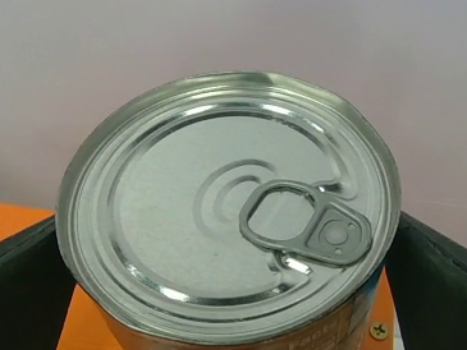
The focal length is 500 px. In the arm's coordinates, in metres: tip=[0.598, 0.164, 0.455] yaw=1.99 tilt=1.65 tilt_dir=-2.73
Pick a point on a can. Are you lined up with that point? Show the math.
Can: pixel (227, 212)
Spot straight below the gripper: (232, 222)
Error right in the picture ≈ 0.001 m
Error up in the picture ≈ -0.015 m (as if seen from straight overhead; perspective puts the point's pixel above the landing spot)
Picture right, in the arm's axes = (cos(yaw), sin(yaw)) = (cos(1.99), sin(1.99)) = (-0.407, 0.913)
Picture up, in the arm's axes = (-sin(yaw), cos(yaw)) = (-0.913, -0.407)
Move = error right × picture right + error up × picture up = 0.001 × (-0.407, 0.913) + (-0.015) × (-0.913, -0.407) = (0.013, 0.007) m
Goal = tip + move = (0.598, 0.164) + (0.013, 0.007) = (0.611, 0.171) m
Distance to move = √(0.013² + 0.007²) = 0.015 m
Lined up (within 0.02 m)? 0.015 < 0.02, so yes
